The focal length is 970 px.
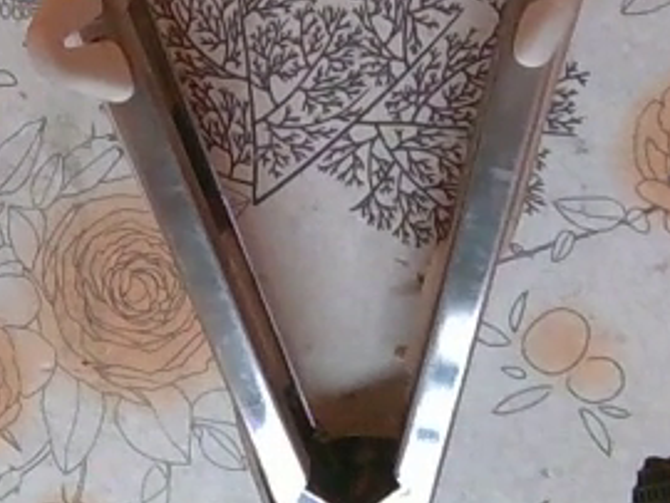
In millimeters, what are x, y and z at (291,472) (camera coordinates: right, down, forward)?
(-8, 37, 165)

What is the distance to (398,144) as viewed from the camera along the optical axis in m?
0.172

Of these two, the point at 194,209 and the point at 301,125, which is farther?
the point at 301,125

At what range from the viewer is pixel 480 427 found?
0.602 feet

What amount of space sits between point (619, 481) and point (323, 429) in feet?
0.178

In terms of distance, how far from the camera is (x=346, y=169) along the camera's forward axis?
17.3 centimetres

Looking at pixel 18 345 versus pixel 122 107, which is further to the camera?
pixel 18 345

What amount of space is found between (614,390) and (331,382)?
0.050 meters

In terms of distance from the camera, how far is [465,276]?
0.502 feet

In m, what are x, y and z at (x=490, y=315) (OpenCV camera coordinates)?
(0.027, 0.011, 0.179)

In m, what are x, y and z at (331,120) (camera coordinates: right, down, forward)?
(-0.001, -0.023, 0.172)

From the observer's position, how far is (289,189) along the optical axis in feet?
0.573

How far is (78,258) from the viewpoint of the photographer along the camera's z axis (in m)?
0.179

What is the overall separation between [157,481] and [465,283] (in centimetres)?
7.6

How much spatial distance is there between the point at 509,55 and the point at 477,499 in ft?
0.282

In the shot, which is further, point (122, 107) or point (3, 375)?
point (3, 375)

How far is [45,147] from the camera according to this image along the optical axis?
17.4cm

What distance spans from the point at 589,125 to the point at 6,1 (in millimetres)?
106

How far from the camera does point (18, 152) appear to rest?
17.5cm

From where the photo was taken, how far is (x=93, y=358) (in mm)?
183
